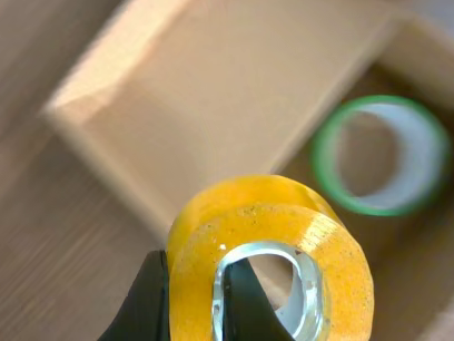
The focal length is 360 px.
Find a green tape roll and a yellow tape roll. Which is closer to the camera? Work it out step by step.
Green tape roll: at (415, 181), depth ≈ 28.4 cm
Yellow tape roll: at (262, 207), depth ≈ 8.0 cm
Compare the depths: 8.0 < 28.4
Closer: yellow tape roll
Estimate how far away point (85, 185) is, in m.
0.33
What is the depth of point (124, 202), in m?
0.33
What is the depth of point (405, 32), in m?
0.24
